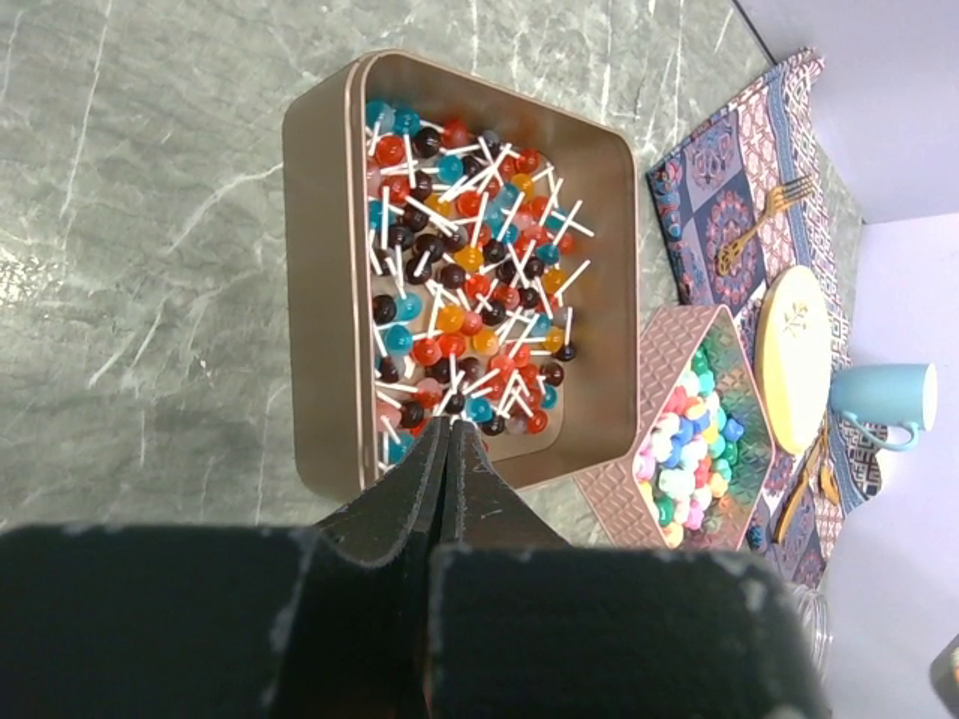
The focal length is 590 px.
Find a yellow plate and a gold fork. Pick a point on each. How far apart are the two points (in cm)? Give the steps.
Yellow plate: at (794, 348), depth ≈ 64.6 cm
Gold fork: at (784, 195), depth ≈ 63.2 cm
Gap in the image plane ≈ 16.7 cm
Depth gap = 64.6 − 63.2 = 1.4 cm
Straight-line distance = √(gap in the image plane² + depth gap²) = √(16.7² + 1.4²) = 16.8 cm
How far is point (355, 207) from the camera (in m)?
0.22
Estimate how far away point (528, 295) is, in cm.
33.9
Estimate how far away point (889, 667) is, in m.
0.76
